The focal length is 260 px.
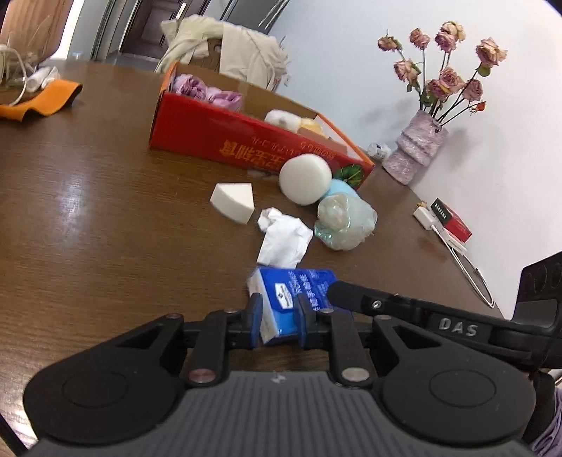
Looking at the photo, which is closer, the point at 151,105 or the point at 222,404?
the point at 222,404

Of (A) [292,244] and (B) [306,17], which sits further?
(B) [306,17]

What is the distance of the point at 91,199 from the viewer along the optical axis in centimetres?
17.7

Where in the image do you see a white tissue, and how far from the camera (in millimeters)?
(282, 239), 213 millimeters

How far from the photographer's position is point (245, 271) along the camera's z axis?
21.0 centimetres

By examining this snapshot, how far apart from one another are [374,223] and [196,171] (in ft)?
0.680

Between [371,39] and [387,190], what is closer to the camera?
[387,190]

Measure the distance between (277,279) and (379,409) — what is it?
0.121m

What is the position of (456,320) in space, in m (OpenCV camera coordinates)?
(0.082, 0.040, 0.097)

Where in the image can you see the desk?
(105, 210)

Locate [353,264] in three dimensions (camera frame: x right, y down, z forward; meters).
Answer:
(0.085, 0.034, 0.294)

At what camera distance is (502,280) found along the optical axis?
1.675 ft

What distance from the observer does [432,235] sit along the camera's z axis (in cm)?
55.6

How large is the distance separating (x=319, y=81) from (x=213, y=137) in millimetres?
1394

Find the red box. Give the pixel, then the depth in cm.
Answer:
[245,140], 29.7 cm

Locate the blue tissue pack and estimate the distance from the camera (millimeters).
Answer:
(282, 313), 147 millimeters

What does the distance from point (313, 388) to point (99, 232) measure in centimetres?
18.2

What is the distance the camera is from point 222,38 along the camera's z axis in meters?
0.861

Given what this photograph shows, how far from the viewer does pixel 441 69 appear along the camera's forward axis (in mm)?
683

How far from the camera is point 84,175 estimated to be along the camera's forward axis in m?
0.189

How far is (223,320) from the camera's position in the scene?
9.4cm
